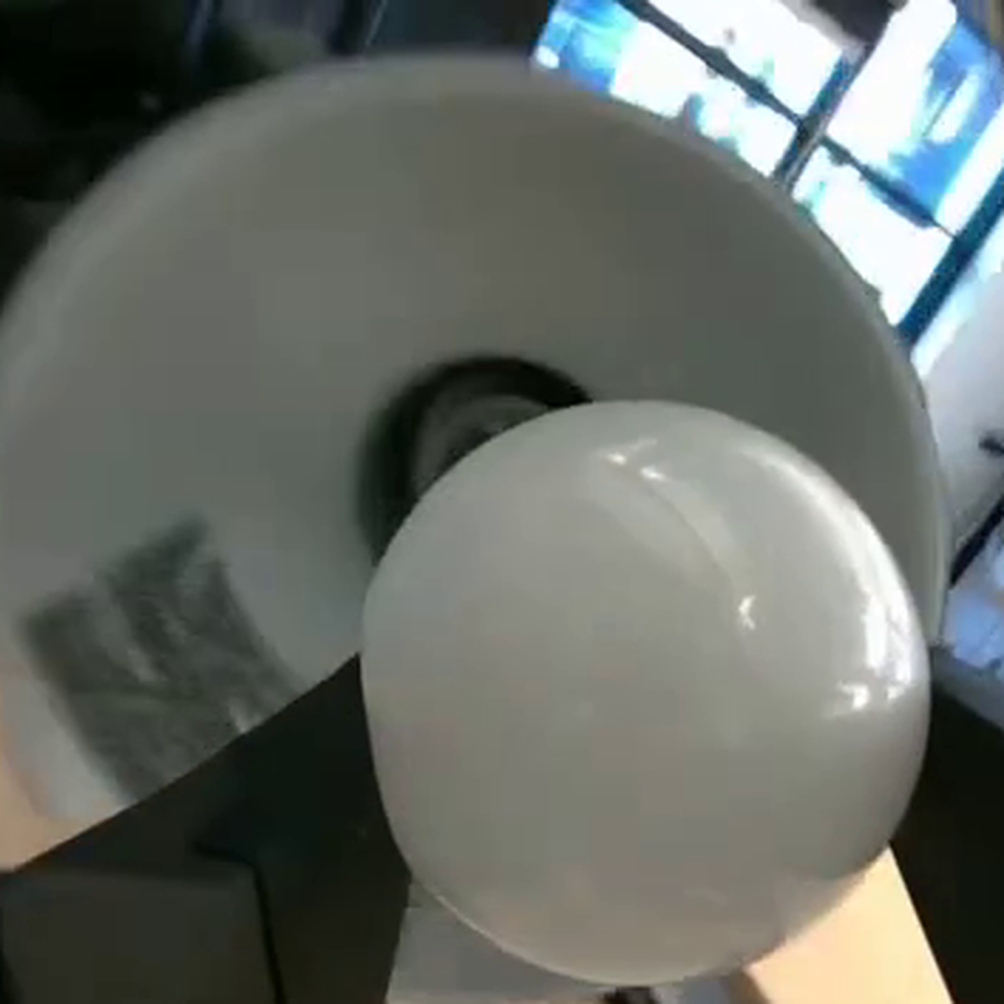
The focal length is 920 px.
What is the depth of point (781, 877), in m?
0.075
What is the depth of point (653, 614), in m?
0.075
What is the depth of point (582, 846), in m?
0.075
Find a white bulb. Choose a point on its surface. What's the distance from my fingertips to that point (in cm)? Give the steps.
Where the fingertips would meet: pixel (653, 669), depth ≈ 10.9 cm
White bulb: pixel (645, 648), depth ≈ 7.4 cm
Ahead = object depth − fingertip depth = 7.4 − 10.9 = -3.5 cm
Right of the fingertips ≈ -0.4 cm
Down from the fingertips ≈ -0.8 cm
Distance = √(ahead² + right² + down²) = √((-3.5)² + (-0.4)² + (-0.8)²) = 3.6 cm
